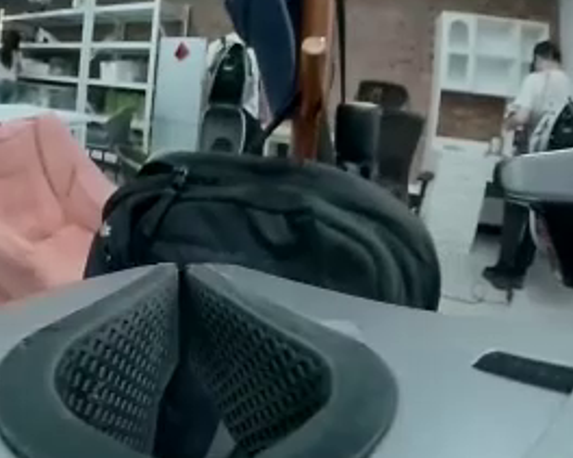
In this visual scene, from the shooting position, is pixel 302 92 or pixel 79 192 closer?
pixel 302 92

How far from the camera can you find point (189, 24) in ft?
9.981

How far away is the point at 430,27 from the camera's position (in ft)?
9.181

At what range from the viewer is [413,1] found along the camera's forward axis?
2729 millimetres

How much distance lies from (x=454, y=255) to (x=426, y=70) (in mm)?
1651

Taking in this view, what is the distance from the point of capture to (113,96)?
3.096 meters

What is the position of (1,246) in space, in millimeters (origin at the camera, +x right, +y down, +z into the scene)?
(-758, 112, 716)

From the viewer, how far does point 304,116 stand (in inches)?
11.01

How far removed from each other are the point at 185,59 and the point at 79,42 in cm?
171.3

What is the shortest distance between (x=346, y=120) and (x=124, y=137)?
296.4 cm

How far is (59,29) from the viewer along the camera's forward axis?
2963 mm

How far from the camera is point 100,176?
1213mm

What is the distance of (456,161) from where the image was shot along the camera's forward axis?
2.574 meters

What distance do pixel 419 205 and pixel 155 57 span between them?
2.608 meters

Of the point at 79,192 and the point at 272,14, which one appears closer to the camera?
the point at 272,14

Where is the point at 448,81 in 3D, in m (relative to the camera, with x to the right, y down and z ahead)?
(1.496, -1.167, 2.763)

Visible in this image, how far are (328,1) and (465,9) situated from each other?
134.95 inches

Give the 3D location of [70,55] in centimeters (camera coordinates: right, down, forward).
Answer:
(-253.9, -198.1, 295.4)

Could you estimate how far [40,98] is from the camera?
3017mm

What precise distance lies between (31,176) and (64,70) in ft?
9.856
